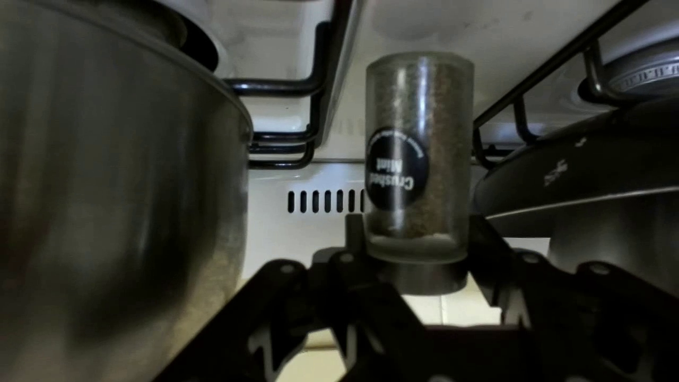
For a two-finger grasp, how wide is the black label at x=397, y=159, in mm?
23 millimeters
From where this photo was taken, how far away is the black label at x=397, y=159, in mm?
Roughly 131 millimeters.
